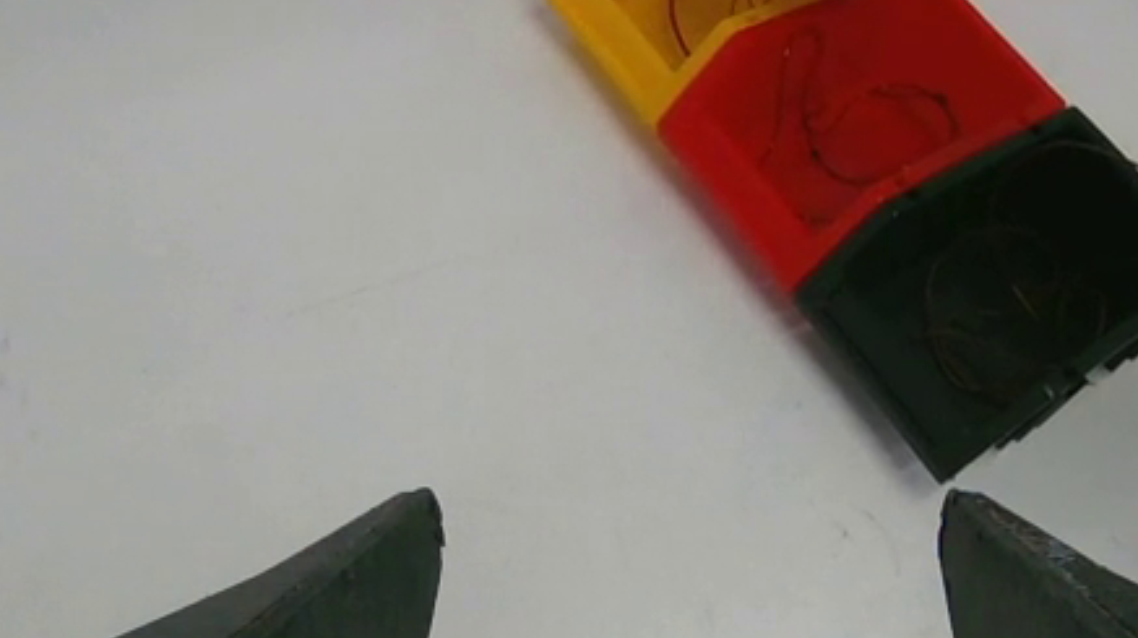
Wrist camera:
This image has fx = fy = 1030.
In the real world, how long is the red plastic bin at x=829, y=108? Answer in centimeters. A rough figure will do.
18 cm
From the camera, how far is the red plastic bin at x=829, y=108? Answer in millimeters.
596 mm
